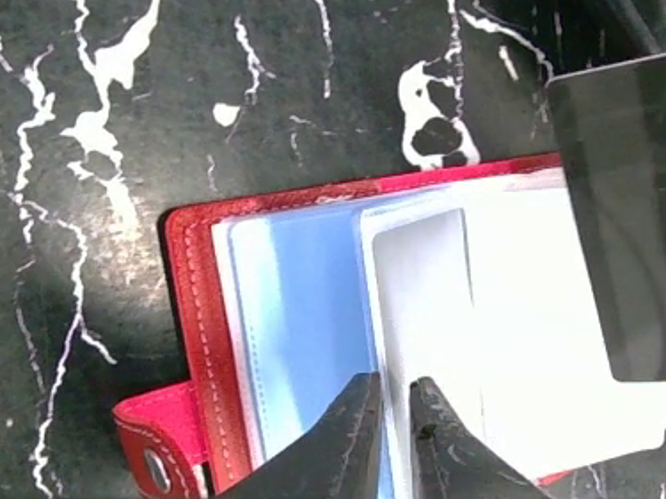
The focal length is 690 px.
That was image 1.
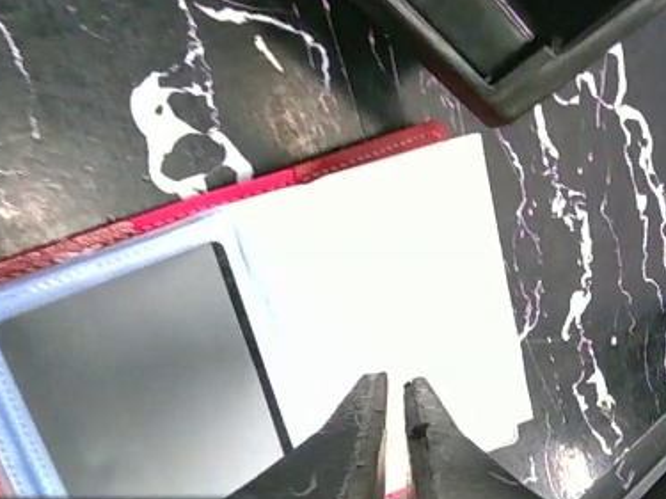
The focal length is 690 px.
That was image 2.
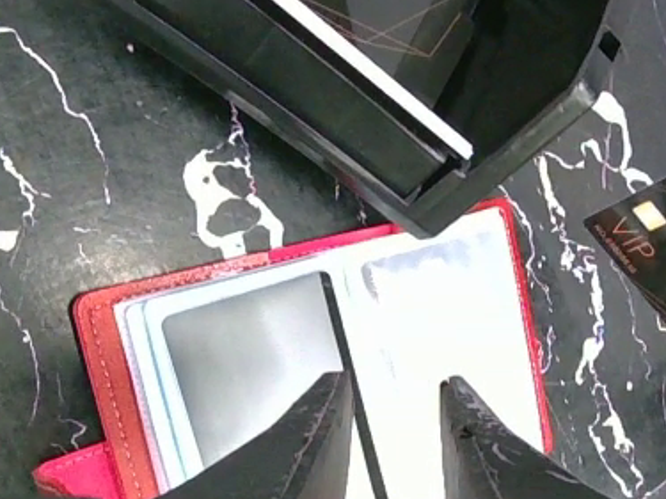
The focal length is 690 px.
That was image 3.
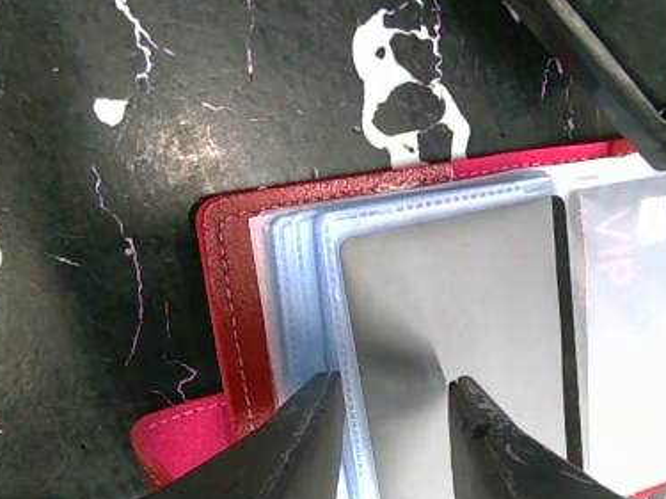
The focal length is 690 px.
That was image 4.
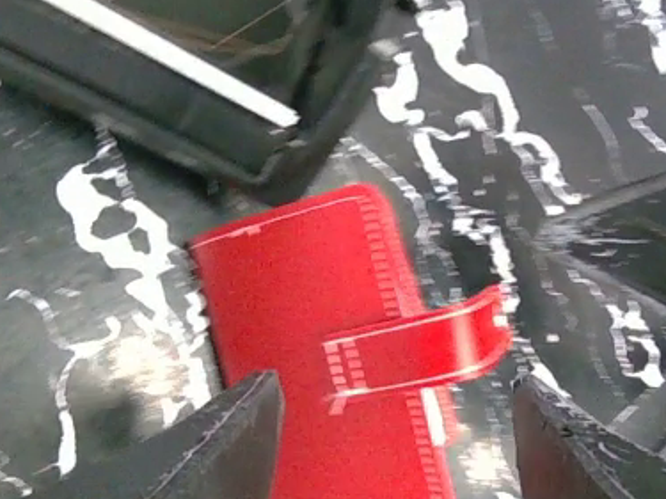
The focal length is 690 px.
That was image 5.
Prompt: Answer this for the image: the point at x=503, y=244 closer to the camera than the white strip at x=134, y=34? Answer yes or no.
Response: No

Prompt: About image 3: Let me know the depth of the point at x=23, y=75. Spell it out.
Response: Nineteen centimetres

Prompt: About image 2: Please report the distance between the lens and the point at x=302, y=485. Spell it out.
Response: Eight centimetres

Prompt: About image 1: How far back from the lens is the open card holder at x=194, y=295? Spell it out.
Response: Seventeen centimetres

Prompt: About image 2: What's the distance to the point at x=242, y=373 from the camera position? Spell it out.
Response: Eighteen centimetres

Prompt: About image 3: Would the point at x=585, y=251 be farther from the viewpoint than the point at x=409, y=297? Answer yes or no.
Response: Yes

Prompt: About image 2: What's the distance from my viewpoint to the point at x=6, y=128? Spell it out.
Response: Sixteen centimetres

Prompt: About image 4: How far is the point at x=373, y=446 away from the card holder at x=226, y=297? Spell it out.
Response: Five centimetres

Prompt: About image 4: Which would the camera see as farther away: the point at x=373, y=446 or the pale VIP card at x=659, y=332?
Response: The pale VIP card at x=659, y=332

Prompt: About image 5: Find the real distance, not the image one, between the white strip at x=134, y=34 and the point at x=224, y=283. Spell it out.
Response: Eight centimetres

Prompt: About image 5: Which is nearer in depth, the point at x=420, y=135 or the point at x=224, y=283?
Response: The point at x=224, y=283

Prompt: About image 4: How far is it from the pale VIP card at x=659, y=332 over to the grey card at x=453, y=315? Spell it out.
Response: Six centimetres

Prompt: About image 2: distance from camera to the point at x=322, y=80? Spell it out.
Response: Twenty centimetres

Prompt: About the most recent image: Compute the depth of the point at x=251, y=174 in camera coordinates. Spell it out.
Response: Twenty-three centimetres

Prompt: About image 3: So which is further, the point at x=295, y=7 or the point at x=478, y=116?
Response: The point at x=478, y=116

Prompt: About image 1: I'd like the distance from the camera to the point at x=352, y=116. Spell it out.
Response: Nineteen centimetres

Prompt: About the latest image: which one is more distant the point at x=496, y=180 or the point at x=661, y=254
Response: The point at x=496, y=180

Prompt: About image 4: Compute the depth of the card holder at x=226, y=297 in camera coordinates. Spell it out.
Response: Fourteen centimetres

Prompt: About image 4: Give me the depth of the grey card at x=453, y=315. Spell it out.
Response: Fifteen centimetres

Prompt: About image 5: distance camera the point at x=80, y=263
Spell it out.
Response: Twenty-four centimetres

